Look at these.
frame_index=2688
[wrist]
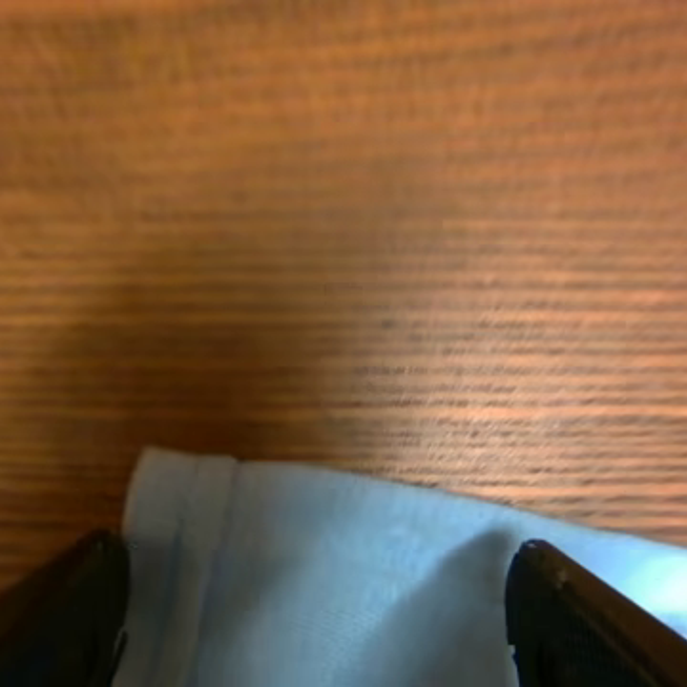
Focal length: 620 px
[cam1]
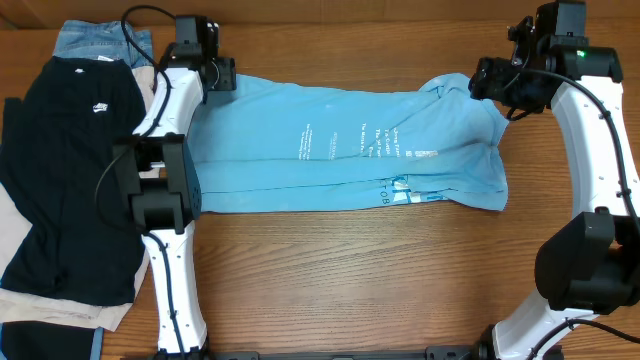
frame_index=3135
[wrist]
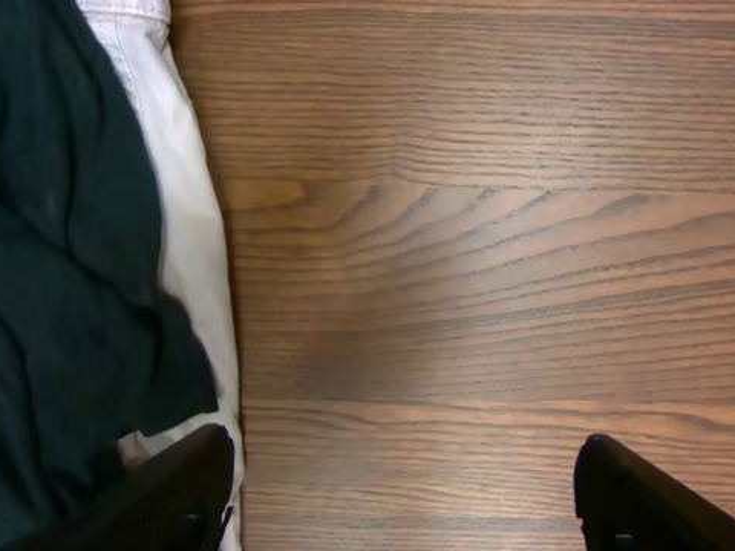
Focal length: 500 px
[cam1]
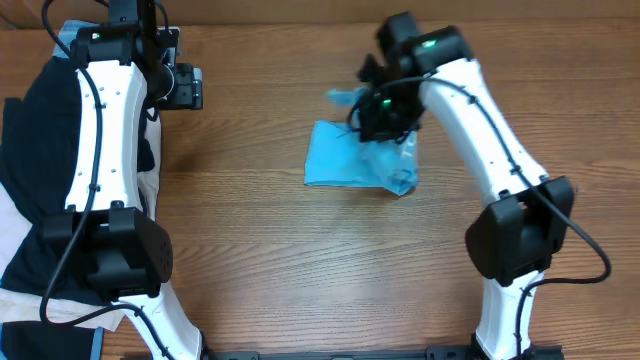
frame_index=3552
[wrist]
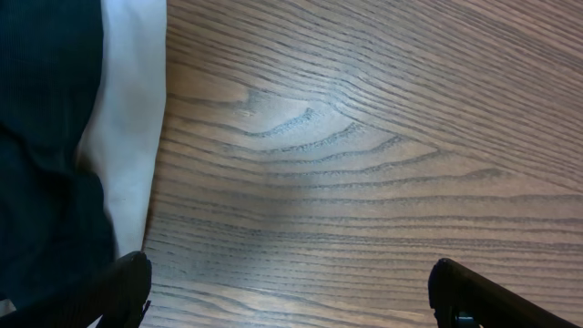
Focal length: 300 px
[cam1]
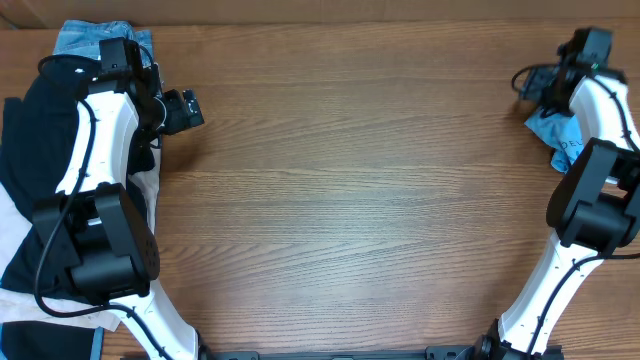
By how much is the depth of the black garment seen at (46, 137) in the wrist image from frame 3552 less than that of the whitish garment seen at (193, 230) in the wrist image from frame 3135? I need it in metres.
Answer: 0.124
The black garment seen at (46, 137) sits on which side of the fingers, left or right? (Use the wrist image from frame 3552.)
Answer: left
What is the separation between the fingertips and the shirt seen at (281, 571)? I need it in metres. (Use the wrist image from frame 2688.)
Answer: 0.011
